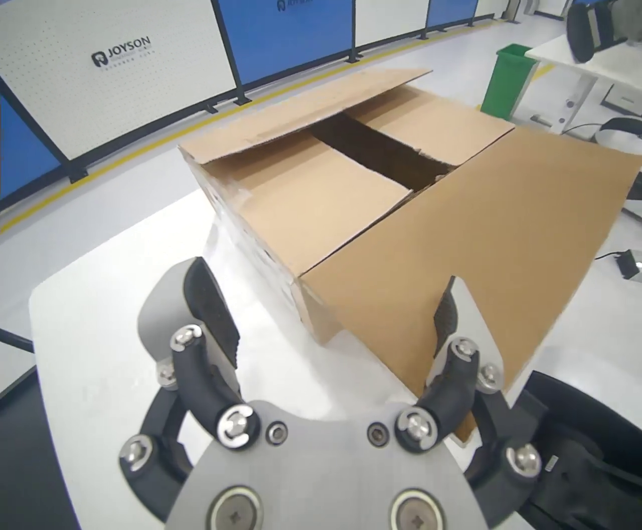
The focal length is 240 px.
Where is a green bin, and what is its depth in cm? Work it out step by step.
Position in the image: (506, 75)
Endpoints: (491, 75), (527, 87)
Span in pixels = √((527 - 491)² + (87 - 75)²) = 38 px
Physical span ≈ 24.2 cm
Distance = focal length × physical span / span in pixels = 240 × 24.2 / 38 = 152.8 cm
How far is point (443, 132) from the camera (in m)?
0.26
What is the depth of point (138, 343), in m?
0.31
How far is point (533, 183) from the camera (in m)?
0.20
